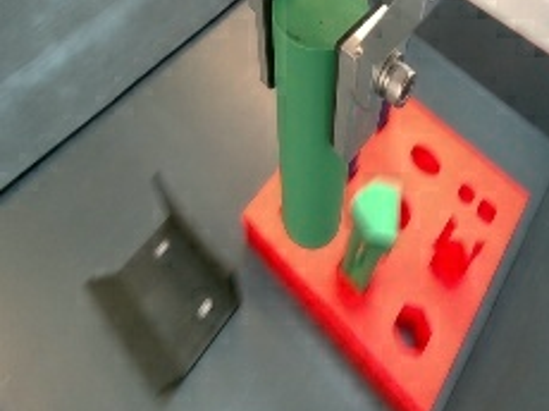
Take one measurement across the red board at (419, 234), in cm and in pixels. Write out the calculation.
True size ≈ 24.6 cm
Edges: (321, 322), (495, 167)
Size in pixels = √((495 − 321)² + (322 − 167)²) = 233 px
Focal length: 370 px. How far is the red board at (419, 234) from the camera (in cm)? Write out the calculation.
Depth = focal length × true size ÷ size in pixels = 370 × 24.6 ÷ 233 = 39.1 cm
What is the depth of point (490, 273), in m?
0.38
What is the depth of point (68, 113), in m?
0.49
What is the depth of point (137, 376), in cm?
38.0
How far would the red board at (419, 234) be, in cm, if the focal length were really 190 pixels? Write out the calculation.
Depth = focal length × true size ÷ size in pixels = 190 × 24.6 ÷ 233 = 20.1 cm
